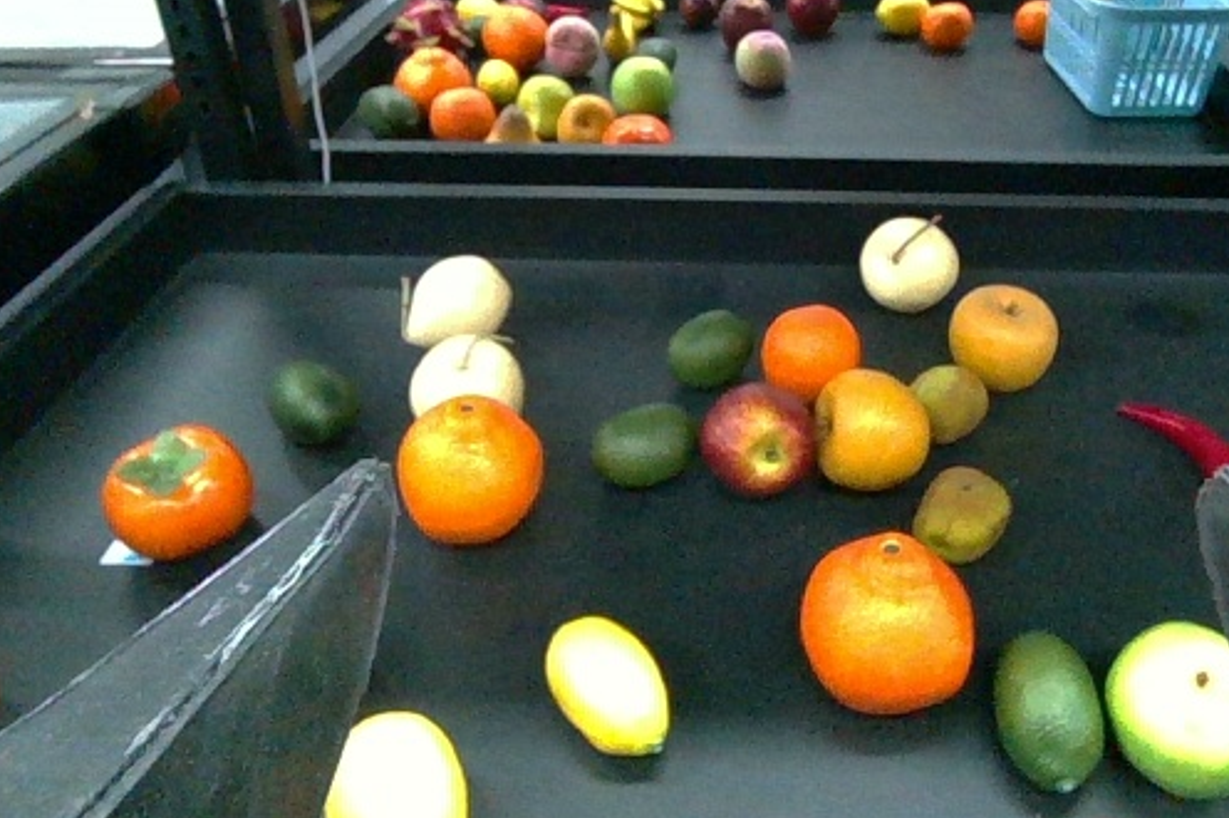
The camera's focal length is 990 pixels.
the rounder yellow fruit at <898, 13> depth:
1577 millimeters
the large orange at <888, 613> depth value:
533 millimeters
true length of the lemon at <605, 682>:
81 millimeters
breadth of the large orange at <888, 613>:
94 millimeters
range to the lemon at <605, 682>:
534 millimeters
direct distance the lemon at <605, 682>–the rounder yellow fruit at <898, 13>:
1277 millimeters
